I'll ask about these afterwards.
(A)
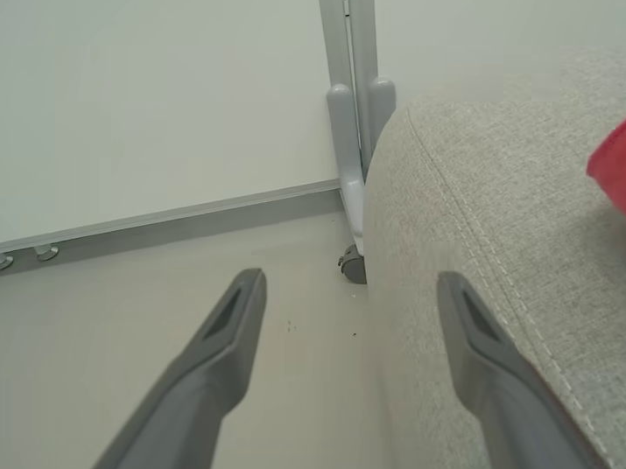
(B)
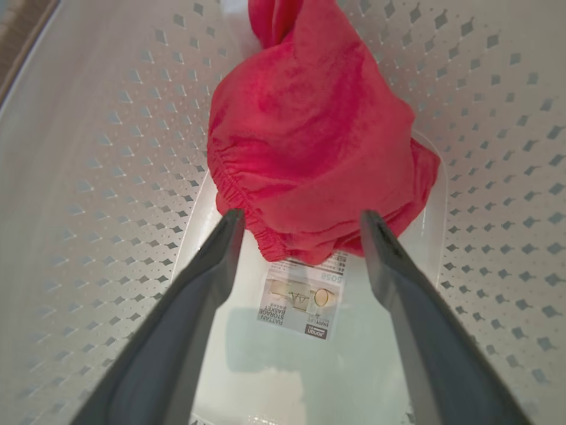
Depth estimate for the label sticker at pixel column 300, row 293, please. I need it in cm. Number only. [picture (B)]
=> 22.4
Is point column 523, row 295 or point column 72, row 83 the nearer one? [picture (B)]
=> point column 72, row 83
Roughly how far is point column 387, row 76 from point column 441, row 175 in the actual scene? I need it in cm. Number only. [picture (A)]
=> 46.3
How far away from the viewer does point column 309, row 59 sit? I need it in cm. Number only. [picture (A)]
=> 63.1
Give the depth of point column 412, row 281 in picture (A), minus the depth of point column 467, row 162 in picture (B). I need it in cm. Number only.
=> 3.8
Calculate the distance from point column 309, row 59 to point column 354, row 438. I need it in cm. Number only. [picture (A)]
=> 51.0
